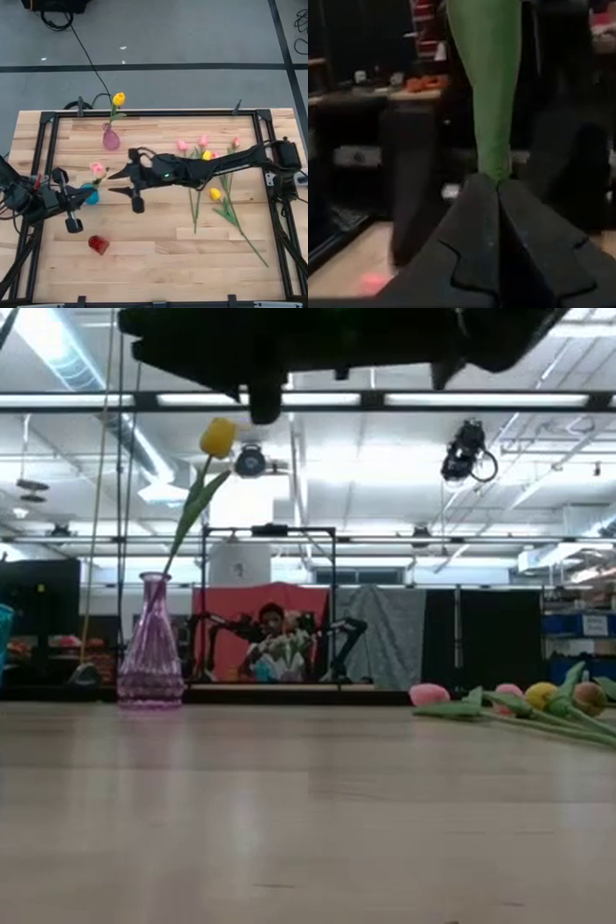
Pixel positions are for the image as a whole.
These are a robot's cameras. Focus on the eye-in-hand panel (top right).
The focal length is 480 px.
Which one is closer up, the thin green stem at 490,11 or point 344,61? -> thin green stem at 490,11
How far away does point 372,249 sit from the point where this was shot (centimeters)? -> 76.6
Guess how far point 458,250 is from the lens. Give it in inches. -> 2.8
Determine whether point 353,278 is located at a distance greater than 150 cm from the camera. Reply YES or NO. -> NO
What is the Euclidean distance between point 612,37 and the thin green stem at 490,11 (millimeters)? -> 2644
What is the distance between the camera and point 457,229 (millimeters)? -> 79
